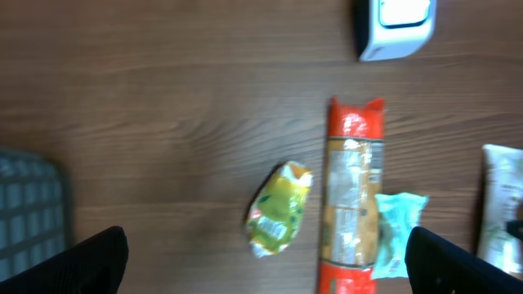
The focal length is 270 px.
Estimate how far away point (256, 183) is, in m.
0.41
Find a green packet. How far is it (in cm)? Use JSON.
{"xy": [274, 216], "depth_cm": 36.8}
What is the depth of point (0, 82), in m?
0.40
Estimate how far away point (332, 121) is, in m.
0.40
